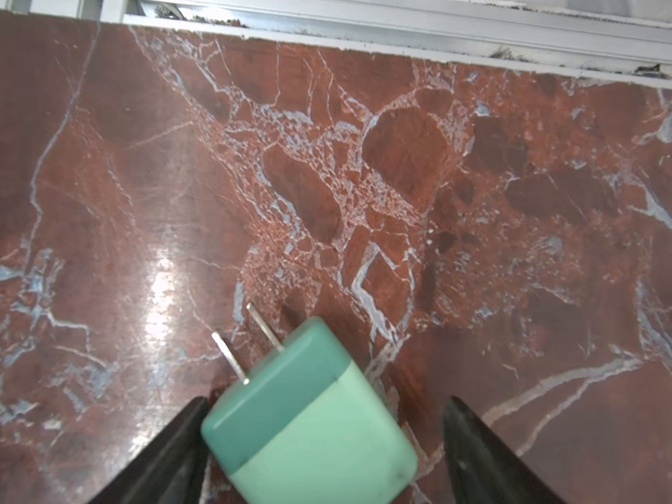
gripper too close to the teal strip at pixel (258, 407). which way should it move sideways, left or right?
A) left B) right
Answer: B)
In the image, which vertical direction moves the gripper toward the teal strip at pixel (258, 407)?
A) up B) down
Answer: A)
